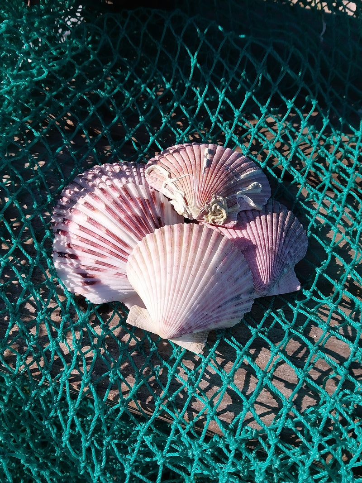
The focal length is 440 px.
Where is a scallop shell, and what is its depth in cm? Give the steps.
Pixel: (106, 229)
Edge pixels: (81, 294), (130, 164)
Span in the image = sqrt((130 - 81)^2 + (294 - 164)^2) = 139 px
Real span ≈ 7.6 cm
Distance = focal length * real span / span in the image = 440 * 7.6 / 139 = 24.1 cm
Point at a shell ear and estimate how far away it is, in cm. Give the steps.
Pixel: (149, 325)
Edge pixels: (129, 314), (204, 346)
Span in the image = sqrt((204 - 129)^2 + (346 - 314)^2) = 82 px
Real span ≈ 4.2 cm
Distance = focal length * real span / span in the image = 440 * 4.2 / 82 = 22.5 cm
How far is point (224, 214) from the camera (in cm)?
23.6
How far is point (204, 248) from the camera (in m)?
0.226
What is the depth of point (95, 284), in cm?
23.8
